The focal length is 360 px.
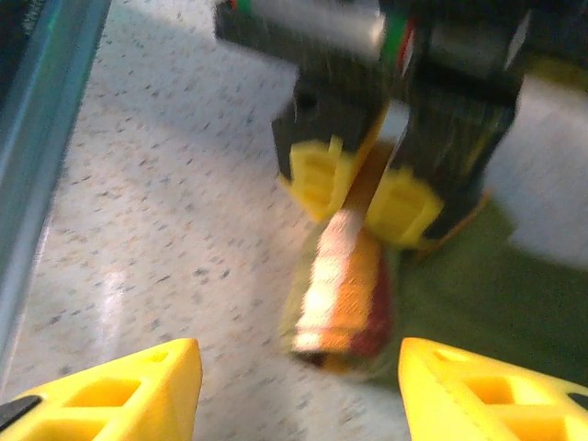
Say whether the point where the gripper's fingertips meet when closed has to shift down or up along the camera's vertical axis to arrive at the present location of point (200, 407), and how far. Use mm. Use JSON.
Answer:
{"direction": "down", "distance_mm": 34}

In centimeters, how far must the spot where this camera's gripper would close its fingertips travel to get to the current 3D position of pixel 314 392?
5.8

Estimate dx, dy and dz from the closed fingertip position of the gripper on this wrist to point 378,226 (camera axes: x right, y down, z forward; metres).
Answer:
(0.028, -0.034, 0.033)

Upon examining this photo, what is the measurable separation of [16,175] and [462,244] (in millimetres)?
207

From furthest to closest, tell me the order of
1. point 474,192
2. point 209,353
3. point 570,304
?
point 570,304, point 209,353, point 474,192

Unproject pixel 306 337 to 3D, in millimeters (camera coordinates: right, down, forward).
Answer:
(4, 37, 117)

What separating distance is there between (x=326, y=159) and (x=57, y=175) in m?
0.135

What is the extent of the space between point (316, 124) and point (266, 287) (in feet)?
0.274

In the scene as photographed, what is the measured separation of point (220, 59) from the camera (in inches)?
8.26

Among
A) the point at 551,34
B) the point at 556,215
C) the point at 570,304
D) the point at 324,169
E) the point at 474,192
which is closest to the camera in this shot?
the point at 551,34

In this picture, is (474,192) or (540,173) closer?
(474,192)

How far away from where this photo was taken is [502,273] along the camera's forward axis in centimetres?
16.7

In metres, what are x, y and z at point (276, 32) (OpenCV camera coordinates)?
(-0.004, -0.042, 0.077)

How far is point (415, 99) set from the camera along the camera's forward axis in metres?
0.074

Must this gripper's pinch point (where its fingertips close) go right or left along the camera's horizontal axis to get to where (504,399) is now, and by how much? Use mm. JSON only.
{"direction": "right", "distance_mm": 41}

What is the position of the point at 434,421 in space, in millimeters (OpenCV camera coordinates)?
(28, 40, 72)

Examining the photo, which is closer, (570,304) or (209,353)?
(209,353)

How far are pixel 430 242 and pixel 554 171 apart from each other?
0.140 meters

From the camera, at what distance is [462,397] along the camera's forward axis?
0.204 ft

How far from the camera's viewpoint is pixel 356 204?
13.2 centimetres

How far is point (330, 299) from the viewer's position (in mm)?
118

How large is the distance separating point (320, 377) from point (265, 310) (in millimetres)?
34

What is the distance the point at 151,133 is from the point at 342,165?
0.121 meters

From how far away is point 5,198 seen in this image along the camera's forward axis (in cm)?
15.9

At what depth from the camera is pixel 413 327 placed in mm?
150

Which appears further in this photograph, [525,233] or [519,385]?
[525,233]

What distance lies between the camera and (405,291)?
0.510 ft
